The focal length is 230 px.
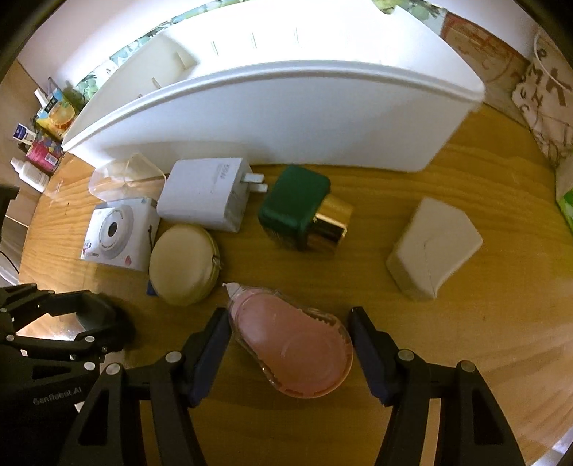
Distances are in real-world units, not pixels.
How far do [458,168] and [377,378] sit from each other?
0.172m

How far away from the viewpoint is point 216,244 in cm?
13.7

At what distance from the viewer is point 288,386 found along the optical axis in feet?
0.279

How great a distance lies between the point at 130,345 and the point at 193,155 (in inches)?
6.06

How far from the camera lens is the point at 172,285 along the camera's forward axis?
124mm

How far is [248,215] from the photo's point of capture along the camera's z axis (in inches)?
5.86

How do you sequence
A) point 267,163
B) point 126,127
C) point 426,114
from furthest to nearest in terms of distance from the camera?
point 267,163, point 126,127, point 426,114

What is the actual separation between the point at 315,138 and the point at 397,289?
0.101m

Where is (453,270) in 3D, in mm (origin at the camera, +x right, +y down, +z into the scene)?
(89, 18, 95)

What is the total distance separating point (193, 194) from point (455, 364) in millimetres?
202

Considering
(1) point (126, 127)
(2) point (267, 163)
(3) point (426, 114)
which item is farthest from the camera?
(2) point (267, 163)

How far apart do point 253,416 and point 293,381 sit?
5.5 cm

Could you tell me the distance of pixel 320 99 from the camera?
92 mm

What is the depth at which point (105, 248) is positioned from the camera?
0.443 ft

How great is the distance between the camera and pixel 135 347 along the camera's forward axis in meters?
0.128

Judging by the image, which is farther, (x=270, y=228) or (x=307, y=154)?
(x=307, y=154)

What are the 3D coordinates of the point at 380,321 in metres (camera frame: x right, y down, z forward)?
(0.055, 0.050, 0.115)

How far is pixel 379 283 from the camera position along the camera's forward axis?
12.2 centimetres

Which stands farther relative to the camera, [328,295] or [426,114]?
[328,295]

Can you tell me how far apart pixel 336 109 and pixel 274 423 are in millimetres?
179

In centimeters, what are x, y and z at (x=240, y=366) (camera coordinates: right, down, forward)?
(-2.8, 8.0, 11.7)

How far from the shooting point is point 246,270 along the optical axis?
137mm

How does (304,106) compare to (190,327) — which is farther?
(190,327)
